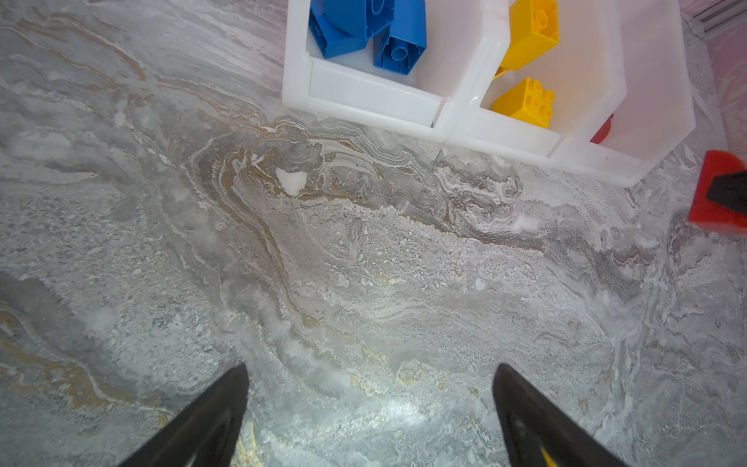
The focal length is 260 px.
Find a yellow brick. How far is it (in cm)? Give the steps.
Pixel: (525, 102)
Opposite edges: (506, 92), (551, 107)
Apparent size = √((551 - 506)² + (107 - 92)²) = 47 px
Real size ≈ 3.9 cm
Depth = focal length × real size / apparent size = 260 × 3.9 / 47 = 21.6 cm
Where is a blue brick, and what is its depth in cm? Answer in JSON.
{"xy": [400, 43], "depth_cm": 20.0}
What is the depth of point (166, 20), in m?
0.170
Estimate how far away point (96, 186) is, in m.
0.147
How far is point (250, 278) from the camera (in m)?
0.169
